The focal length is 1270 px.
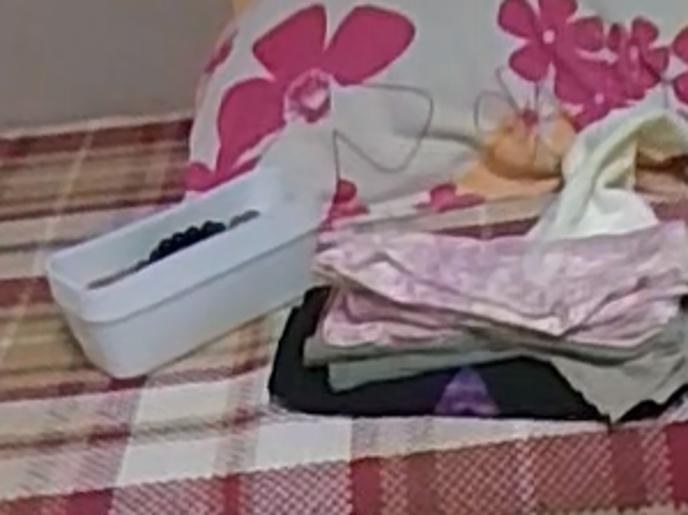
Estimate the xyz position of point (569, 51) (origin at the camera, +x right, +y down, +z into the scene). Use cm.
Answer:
(20.0, -18.3, 111.8)

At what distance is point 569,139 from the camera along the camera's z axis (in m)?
1.165

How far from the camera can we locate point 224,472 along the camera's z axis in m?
0.865

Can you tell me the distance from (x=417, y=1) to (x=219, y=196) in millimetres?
254

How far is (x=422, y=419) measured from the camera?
2.883 feet

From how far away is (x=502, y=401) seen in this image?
86.8 centimetres

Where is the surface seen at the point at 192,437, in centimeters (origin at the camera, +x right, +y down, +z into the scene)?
(-10.5, 12.6, 90.2)

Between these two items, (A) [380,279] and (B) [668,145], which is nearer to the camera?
(A) [380,279]

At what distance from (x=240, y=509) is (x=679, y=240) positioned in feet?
1.148

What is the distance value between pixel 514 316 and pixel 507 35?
0.346m

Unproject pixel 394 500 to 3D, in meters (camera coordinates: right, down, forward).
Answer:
(0.033, 0.158, 0.830)

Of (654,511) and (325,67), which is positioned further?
(325,67)

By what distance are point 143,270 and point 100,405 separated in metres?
0.114

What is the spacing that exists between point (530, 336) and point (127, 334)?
0.331 meters

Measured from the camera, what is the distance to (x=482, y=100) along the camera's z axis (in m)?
1.147

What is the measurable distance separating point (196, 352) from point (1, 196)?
0.436 meters

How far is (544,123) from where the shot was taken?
115.1 centimetres

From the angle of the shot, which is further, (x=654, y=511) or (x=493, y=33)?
(x=493, y=33)

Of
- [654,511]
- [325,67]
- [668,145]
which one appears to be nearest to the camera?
[654,511]

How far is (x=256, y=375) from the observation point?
96.6 centimetres

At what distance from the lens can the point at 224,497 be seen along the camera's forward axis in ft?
2.753

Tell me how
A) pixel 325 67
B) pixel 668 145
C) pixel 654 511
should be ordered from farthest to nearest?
pixel 325 67 > pixel 668 145 > pixel 654 511

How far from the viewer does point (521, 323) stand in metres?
0.864
